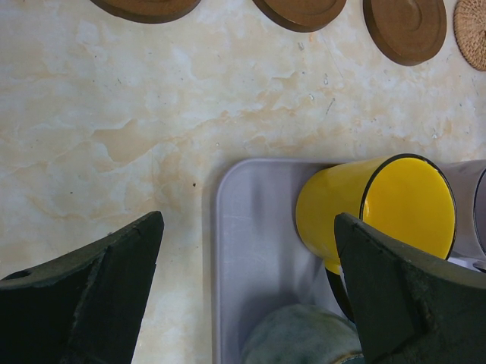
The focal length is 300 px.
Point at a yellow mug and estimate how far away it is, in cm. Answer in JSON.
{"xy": [399, 193], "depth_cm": 24.0}
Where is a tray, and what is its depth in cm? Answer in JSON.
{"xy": [266, 269], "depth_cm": 24.4}
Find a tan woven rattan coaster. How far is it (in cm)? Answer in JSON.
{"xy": [469, 13], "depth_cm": 35.9}
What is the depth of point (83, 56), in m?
0.202
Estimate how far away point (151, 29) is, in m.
0.220
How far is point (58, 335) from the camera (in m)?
0.070
